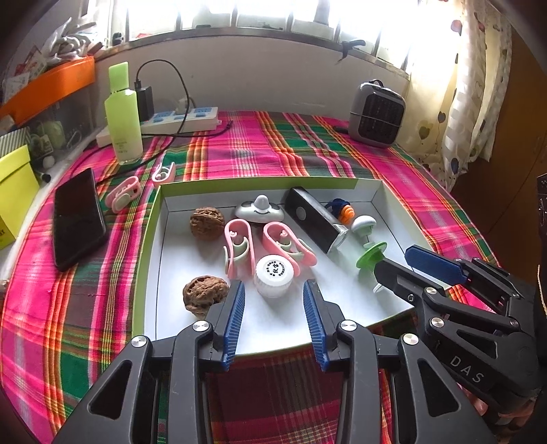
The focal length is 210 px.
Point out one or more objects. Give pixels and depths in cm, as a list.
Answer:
- tray (156, 219): 15.7 cm
- white cap (274, 273): 14.6 cm

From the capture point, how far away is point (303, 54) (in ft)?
1.307

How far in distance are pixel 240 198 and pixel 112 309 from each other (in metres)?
0.156

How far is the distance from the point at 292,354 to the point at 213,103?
0.555 meters

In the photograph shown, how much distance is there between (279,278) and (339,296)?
56 millimetres

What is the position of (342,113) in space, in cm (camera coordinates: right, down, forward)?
(20.9, -36.0, 54.4)

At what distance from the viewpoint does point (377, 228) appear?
8.54 inches

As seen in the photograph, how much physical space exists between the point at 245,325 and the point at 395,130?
0.458m

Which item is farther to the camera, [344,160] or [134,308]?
[344,160]

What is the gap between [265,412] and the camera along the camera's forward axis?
9.8 cm

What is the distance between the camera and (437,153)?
56.5 cm

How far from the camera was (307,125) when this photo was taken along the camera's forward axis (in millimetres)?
412

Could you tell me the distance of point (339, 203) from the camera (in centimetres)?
20.8

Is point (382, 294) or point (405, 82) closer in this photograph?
point (382, 294)

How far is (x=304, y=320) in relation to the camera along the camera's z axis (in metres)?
0.145

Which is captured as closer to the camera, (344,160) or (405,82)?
(344,160)

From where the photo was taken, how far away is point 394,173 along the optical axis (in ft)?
1.069

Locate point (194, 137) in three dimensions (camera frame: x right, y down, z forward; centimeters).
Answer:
(-13.0, -15.6, 30.4)
